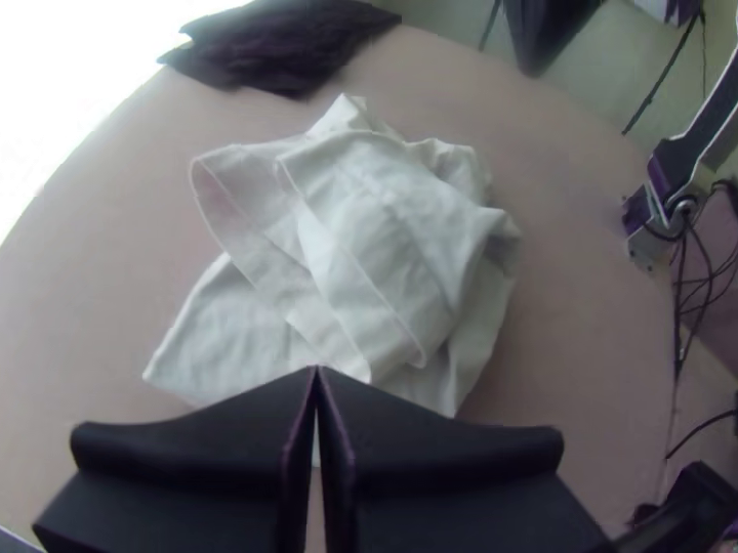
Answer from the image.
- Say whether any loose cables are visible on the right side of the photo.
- Yes, dark cables are visible.
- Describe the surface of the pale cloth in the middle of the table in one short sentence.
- It is plain white with folds, wrinkles and visible hemmed edges.
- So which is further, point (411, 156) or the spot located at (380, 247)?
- point (411, 156)
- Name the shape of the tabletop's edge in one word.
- Curved
